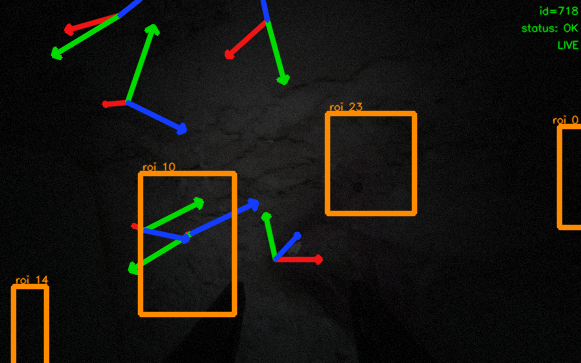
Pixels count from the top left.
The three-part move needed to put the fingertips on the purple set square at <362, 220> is 32 mm right, 30 mm up and 15 mm forward.
